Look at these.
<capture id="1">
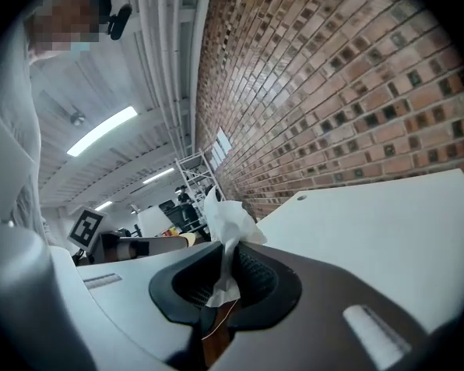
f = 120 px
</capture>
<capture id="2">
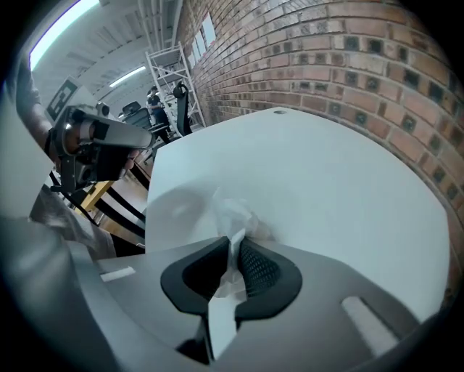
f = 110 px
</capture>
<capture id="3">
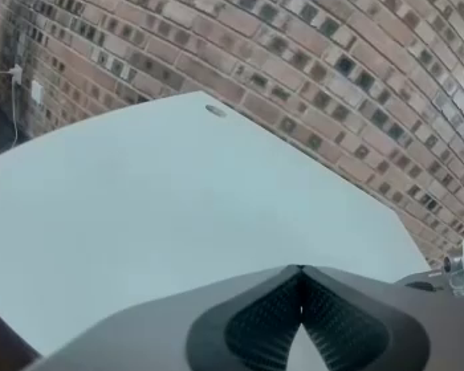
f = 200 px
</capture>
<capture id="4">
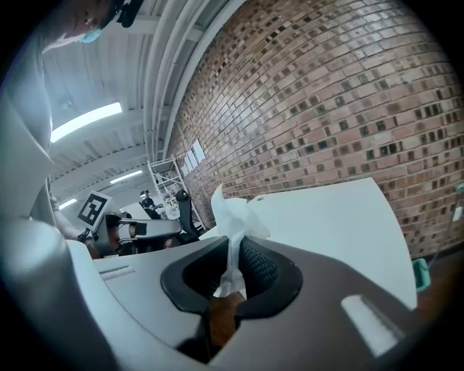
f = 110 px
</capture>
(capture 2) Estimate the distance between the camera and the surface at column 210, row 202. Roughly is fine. Relative to the camera, the surface at column 210, row 202 sits at a depth of 15 cm.
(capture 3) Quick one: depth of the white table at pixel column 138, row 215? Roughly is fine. The estimated depth of the white table at pixel column 138, row 215 from the camera is 20 cm.
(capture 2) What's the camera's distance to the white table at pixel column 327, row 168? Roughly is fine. The white table at pixel column 327, row 168 lies at roughly 16 cm from the camera.
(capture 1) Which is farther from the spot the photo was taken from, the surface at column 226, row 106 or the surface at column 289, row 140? Comparing the surface at column 226, row 106 with the surface at column 289, row 140, the object at greater depth is the surface at column 226, row 106.
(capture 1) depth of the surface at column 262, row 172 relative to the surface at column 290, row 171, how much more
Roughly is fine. From the viewpoint, the surface at column 262, row 172 is farther than the surface at column 290, row 171 by approximately 29 cm.
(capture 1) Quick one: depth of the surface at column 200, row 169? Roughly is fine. The depth of the surface at column 200, row 169 is 322 cm.
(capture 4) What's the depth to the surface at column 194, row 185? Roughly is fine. The camera depth at the surface at column 194, row 185 is 206 cm.
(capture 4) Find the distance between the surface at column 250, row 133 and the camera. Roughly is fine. The depth of the surface at column 250, row 133 is 80 cm.
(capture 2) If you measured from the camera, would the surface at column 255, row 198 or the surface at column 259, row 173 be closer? The surface at column 255, row 198 and the surface at column 259, row 173 differ in depth, and the closer of them is the surface at column 255, row 198.
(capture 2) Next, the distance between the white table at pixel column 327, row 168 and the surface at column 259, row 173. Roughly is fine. The surface at column 259, row 173 lies at a distance from the white table at pixel column 327, row 168 of about 12 cm.
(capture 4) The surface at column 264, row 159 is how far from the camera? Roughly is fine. Along the camera's viewing axis, the surface at column 264, row 159 is 79 cm out.
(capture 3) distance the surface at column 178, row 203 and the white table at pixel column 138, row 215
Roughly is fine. The surface at column 178, row 203 and the white table at pixel column 138, row 215 are 5 cm apart.
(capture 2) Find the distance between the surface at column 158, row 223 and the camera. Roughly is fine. The surface at column 158, row 223 appears at a camera distance of 14 cm.
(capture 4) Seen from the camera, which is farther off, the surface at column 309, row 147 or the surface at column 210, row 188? Between the surface at column 309, row 147 and the surface at column 210, row 188, the one lying at greater depth is the surface at column 210, row 188.
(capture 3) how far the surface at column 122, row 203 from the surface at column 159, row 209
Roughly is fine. Measured in 3D, the distance from the surface at column 122, row 203 to the surface at column 159, row 209 is 4 cm.
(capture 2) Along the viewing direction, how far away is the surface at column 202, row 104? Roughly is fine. The z-distance from the camera to the surface at column 202, row 104 is 168 cm.
